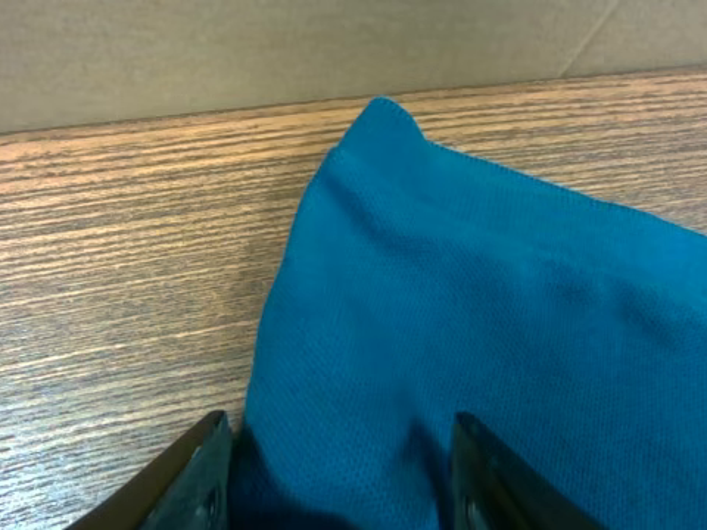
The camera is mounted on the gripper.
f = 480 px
(1) sideways + vertical offset from gripper axis to the cloth at pixel (486, 295)
I need it in inches.
Solution: It needs 1.4 in to the right and 0.5 in up.
(2) What is the remaining forward travel for the fingers to reach the cloth at pixel (486, 295)? I need it in inches.
Solution: 1.4 in more.
